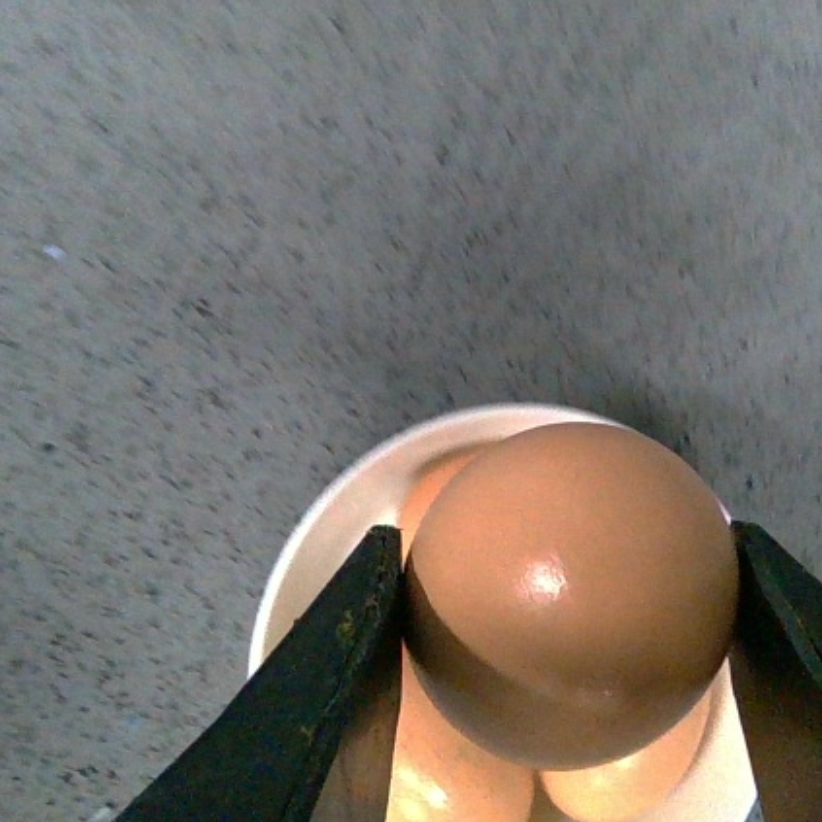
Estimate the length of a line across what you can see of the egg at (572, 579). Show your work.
Real size ≈ 4.0 cm
Endpoints: (572, 424), (572, 768)
Size in pixels = 768 − 424 = 344 px
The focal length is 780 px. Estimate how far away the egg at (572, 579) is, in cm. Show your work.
Distance = focal length × real size / size in pixels = 780 × 4.0 / 344 = 9.1 cm
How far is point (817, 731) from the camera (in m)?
0.073
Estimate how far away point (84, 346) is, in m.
0.210
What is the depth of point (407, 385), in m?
0.217
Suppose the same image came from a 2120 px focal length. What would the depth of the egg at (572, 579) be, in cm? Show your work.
Distance = focal length × real size / size in pixels = 2120 × 4.0 / 344 = 24.7 cm
